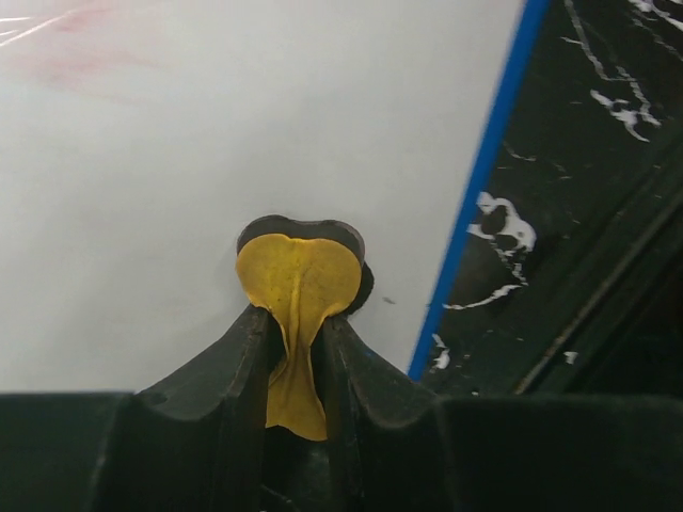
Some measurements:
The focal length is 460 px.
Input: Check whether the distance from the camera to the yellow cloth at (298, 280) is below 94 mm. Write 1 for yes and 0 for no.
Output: 0
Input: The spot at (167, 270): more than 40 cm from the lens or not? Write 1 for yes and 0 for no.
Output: 0
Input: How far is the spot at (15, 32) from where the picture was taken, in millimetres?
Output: 193 mm
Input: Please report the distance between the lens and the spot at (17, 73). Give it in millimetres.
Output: 191 mm
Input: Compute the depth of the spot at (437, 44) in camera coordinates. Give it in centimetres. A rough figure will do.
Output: 23 cm
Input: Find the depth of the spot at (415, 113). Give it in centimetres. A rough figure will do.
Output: 23 cm
